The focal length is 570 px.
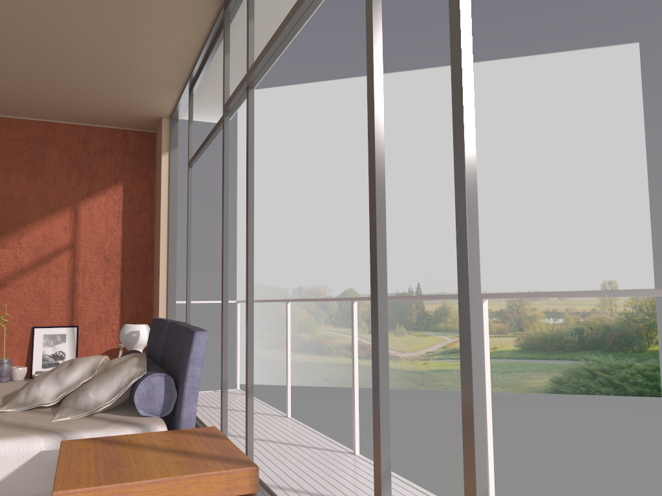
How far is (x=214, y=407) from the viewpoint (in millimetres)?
5433

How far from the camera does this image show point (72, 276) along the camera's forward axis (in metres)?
6.49

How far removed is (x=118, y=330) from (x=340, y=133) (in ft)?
60.2

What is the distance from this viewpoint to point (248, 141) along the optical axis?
3.49 metres

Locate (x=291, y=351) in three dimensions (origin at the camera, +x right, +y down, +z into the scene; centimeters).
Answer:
(-161, 427, 2358)

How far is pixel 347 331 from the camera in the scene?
23.0 metres

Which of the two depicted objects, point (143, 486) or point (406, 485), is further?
point (406, 485)

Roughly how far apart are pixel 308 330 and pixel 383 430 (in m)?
21.9

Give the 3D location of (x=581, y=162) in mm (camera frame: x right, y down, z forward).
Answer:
(9211, -3150, 21080)

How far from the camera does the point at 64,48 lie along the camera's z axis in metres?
4.72

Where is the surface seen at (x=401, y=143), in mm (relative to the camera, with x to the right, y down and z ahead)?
(2820, -4197, 23046)

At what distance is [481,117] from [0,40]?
19905mm

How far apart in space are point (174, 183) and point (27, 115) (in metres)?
1.77

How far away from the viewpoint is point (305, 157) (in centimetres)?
2416

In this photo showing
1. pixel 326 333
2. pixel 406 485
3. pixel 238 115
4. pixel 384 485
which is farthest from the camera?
pixel 238 115

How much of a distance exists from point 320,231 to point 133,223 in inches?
669

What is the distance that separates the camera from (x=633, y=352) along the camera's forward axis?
20046 mm

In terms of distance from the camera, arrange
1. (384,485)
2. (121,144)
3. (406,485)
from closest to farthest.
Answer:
(384,485)
(406,485)
(121,144)

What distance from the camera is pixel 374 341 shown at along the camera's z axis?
5.98ft

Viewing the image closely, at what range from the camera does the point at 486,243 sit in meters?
21.8

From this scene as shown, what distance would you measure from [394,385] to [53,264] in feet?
57.7

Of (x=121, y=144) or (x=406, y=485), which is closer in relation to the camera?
(x=406, y=485)

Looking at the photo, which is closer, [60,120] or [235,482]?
[235,482]
